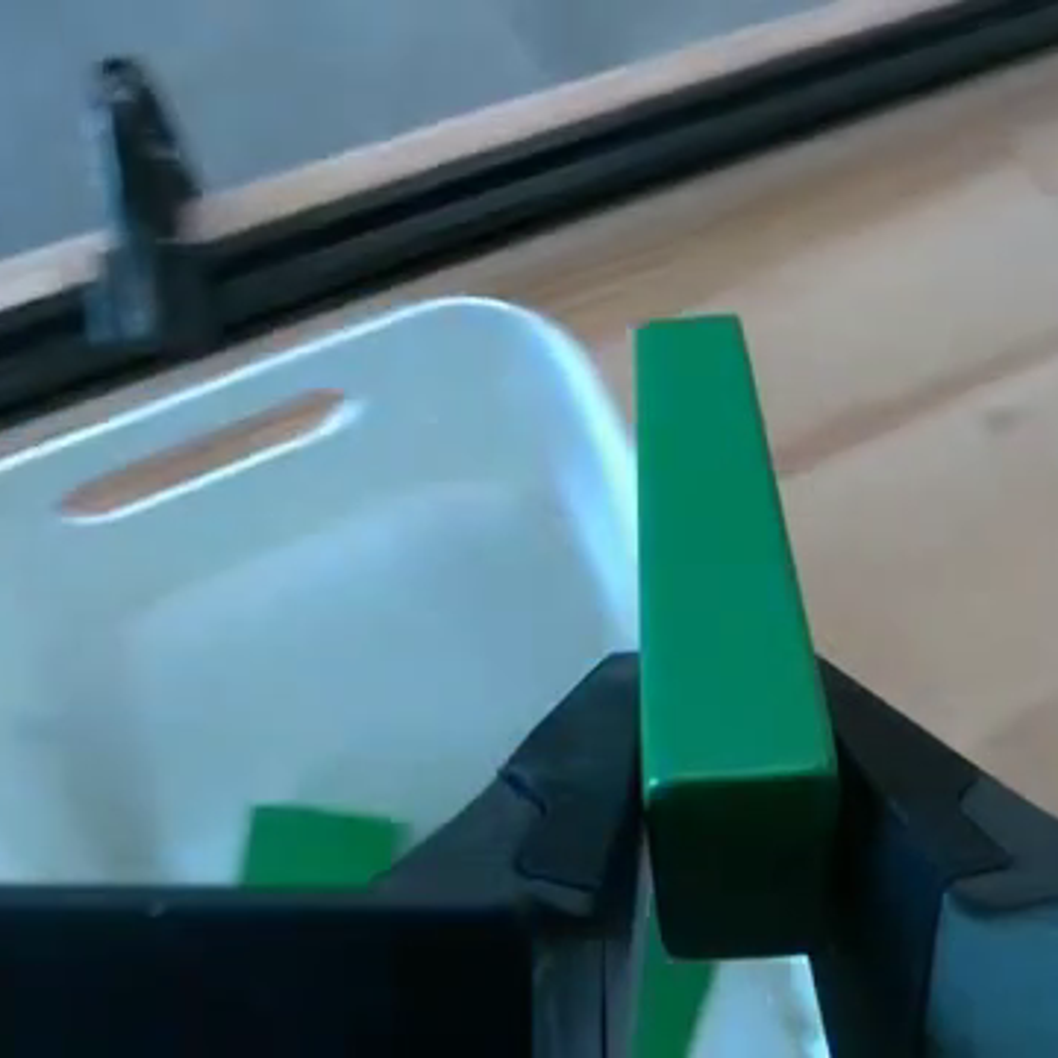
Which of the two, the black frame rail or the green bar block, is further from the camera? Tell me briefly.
Farther: the black frame rail
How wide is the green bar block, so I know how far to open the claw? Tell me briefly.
Around 1.5 cm, I'd say.
